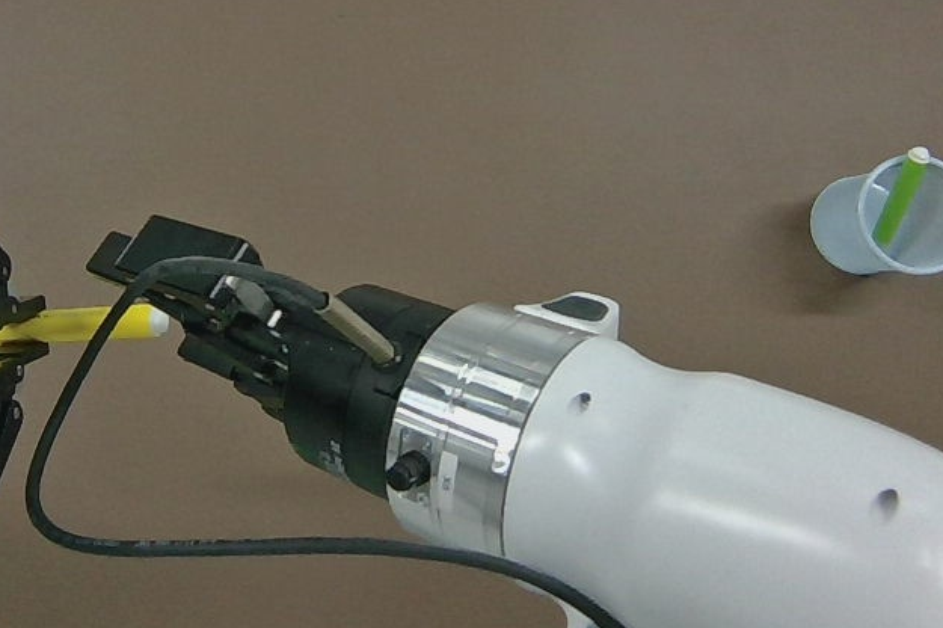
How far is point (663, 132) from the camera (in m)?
0.89
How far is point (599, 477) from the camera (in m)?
0.31
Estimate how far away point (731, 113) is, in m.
0.90
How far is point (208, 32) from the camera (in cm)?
89.7
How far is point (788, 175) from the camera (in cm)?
88.8
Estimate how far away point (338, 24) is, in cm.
89.9
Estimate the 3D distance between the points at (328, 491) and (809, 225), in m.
0.46
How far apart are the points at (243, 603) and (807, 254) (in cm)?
55.1
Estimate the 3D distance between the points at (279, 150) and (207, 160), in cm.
6.3
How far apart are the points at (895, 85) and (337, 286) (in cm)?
51.2
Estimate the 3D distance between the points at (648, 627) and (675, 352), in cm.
59.0
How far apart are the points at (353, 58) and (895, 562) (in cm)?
67.4
